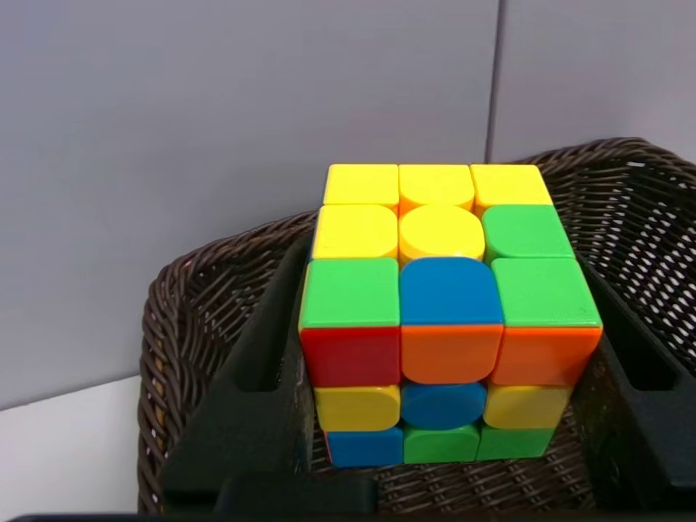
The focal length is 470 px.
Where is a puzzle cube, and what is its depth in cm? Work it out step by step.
Pixel: (448, 291)
Endpoints: (449, 257), (453, 383)
Apparent size = √((453 − 449)² + (383 − 257)²) = 126 px
Physical size ≈ 2.7 cm
Distance = focal length × physical size / apparent size = 470 × 2.7 / 126 = 10.1 cm
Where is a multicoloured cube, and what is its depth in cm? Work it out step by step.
Pixel: (451, 321)
Endpoints: (300, 315), (598, 315)
Apparent size = 598 − 300 = 298 px
Physical size ≈ 5.8 cm
Distance = focal length × physical size / apparent size = 470 × 5.8 / 298 = 9.1 cm
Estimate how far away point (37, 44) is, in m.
0.17
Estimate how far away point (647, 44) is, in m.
0.24
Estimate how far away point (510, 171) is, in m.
0.12
